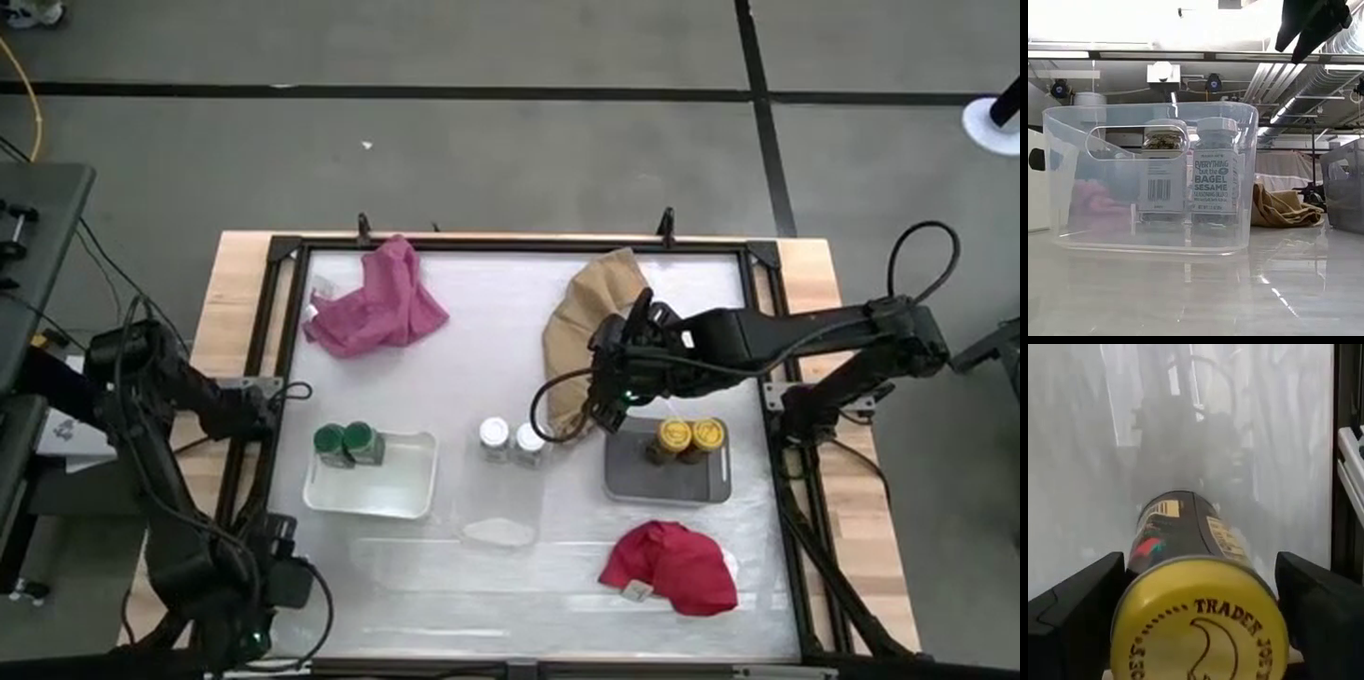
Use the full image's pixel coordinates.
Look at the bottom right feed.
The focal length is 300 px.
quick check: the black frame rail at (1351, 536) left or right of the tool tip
right
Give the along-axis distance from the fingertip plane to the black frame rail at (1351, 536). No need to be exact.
9 cm
